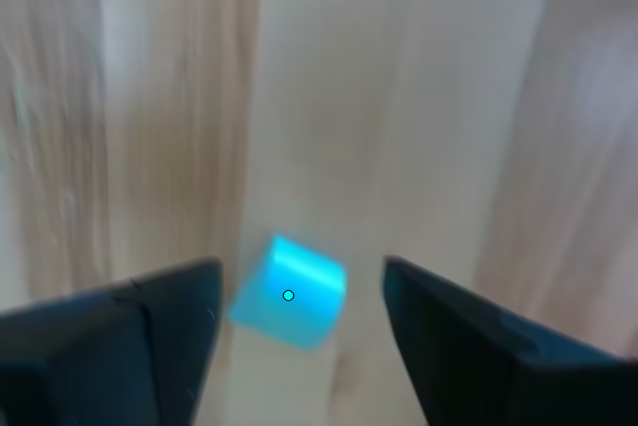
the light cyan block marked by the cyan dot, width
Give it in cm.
around 3.2 cm
